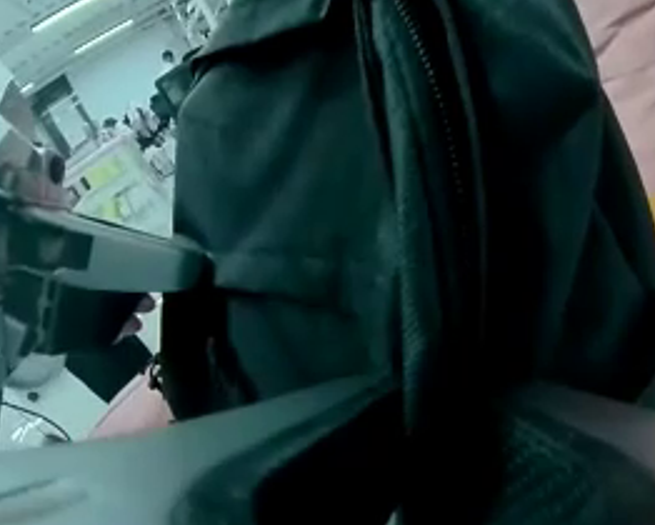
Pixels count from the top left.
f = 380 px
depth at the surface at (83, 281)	187 millimetres
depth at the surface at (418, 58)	86 millimetres
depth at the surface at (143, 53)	4332 millimetres
